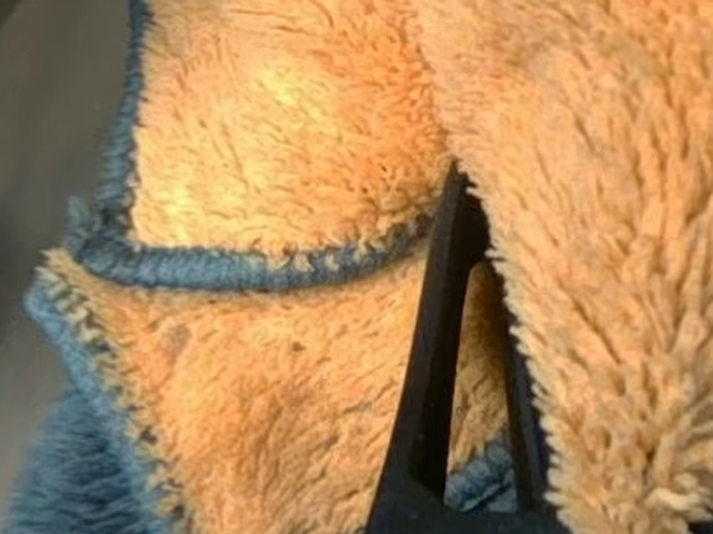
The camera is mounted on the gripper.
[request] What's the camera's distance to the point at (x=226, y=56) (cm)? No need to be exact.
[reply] 13 cm.
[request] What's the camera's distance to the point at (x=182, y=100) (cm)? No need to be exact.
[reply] 14 cm.
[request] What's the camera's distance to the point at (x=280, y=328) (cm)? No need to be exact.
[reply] 13 cm.
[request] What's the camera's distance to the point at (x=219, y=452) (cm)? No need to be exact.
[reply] 13 cm.
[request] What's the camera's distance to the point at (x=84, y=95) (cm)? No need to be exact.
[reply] 19 cm.
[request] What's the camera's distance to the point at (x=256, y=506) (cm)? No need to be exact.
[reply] 13 cm.
